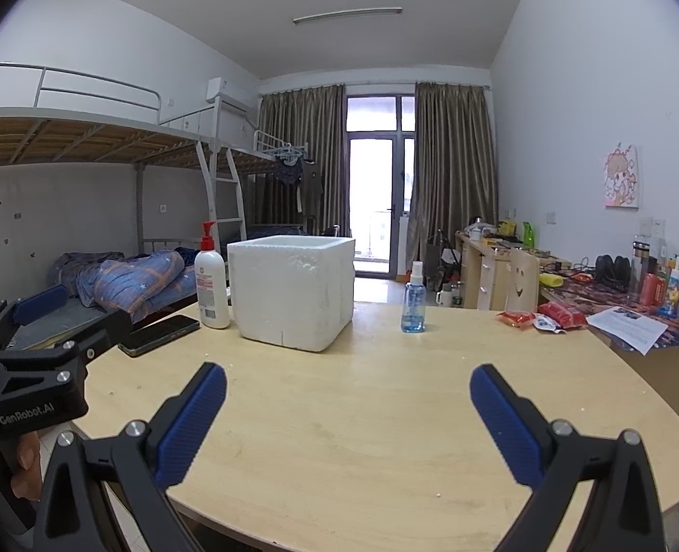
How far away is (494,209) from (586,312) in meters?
3.061

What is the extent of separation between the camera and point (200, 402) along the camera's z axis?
0.282 ft

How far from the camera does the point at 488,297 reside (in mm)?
1659

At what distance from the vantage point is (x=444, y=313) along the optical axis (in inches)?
23.71

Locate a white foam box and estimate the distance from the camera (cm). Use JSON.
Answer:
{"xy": [292, 292], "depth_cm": 42.2}

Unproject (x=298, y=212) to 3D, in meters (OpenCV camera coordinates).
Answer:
(-0.557, -0.847, 3.860)

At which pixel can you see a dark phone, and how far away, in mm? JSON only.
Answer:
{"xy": [160, 334], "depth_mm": 436}

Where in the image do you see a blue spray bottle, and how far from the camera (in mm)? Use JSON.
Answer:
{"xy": [413, 302], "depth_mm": 503}

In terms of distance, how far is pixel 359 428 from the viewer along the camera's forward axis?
27.2 centimetres

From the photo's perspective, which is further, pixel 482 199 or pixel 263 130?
pixel 263 130

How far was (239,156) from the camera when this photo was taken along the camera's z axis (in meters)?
2.449

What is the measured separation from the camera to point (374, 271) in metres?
3.967

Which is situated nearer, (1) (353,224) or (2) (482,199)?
(2) (482,199)

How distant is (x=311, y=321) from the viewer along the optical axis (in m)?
0.423

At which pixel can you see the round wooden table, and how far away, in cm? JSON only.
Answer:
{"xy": [376, 415], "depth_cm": 29.3}

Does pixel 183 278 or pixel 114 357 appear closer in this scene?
pixel 114 357

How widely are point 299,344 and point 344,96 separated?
13.034 feet

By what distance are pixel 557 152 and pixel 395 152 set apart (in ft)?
7.735

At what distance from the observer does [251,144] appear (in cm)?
381.2

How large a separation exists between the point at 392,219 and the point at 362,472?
12.311 ft

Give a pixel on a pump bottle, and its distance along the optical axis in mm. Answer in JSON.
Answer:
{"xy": [212, 287], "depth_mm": 486}

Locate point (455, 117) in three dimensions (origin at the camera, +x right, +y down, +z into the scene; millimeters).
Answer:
(1448, -2012, 3130)
